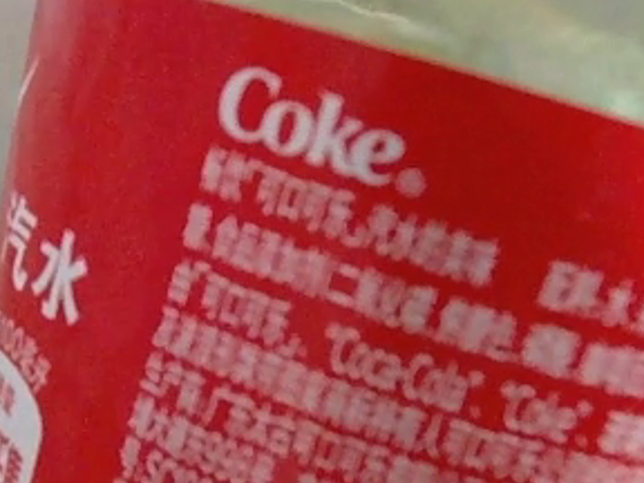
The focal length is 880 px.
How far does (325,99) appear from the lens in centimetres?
4.7

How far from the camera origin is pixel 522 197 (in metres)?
0.047

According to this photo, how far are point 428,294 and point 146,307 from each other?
16mm

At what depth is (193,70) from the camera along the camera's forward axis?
0.050 m

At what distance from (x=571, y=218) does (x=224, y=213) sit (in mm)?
18

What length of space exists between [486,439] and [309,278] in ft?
0.042

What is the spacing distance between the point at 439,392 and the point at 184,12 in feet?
0.084

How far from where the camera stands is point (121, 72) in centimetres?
5.2

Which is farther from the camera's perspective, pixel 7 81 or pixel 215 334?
pixel 7 81

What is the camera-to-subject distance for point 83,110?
54 millimetres

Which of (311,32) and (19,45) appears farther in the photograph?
(19,45)

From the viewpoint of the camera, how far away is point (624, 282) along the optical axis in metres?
0.048

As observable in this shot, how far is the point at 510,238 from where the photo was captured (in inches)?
1.84

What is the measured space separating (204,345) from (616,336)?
0.022 m

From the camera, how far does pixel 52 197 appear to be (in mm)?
56

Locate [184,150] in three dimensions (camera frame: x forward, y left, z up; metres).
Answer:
(0.050, 0.008, 0.005)

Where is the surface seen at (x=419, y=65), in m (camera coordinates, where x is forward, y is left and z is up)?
(0.047, -0.005, 0.009)

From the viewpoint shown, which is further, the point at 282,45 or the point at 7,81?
the point at 7,81

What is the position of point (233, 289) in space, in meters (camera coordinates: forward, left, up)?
(0.049, 0.005, -0.003)

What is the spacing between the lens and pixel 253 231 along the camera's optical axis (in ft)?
0.159
